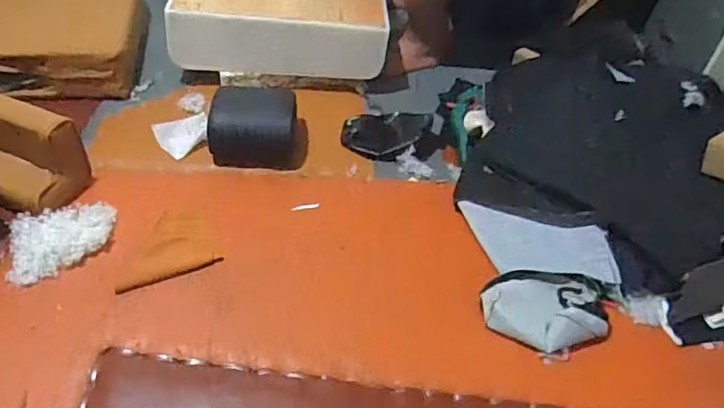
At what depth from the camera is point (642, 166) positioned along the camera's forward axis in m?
1.16

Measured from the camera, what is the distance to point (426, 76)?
1.51 metres

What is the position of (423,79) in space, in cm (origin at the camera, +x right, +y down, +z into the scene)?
(15.1, -31.9, 151.1)

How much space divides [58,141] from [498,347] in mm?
877

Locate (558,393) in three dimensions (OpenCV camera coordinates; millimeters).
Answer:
(302, 296, 939)

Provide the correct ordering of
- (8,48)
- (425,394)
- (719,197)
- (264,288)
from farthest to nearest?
(8,48), (719,197), (264,288), (425,394)

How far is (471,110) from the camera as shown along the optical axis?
1397 millimetres

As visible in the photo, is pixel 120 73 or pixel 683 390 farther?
pixel 120 73

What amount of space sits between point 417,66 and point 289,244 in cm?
70.6

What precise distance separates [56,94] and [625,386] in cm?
132.4

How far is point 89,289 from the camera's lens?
95.8 cm

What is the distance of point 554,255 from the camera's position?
1.07 meters

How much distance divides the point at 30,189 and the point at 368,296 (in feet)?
2.17

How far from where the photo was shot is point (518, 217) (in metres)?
1.08

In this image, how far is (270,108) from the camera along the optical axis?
1.20 meters

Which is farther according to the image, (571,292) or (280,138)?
(280,138)

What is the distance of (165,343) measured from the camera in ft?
3.03

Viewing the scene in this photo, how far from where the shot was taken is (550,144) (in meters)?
1.21

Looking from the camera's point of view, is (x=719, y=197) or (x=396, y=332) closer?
(x=396, y=332)

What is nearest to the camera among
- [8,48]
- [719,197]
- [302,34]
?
[719,197]

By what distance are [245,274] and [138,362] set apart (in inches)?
9.24

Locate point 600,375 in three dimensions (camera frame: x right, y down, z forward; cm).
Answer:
(37.6, 27.5, 96.8)

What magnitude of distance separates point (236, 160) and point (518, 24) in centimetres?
82.0
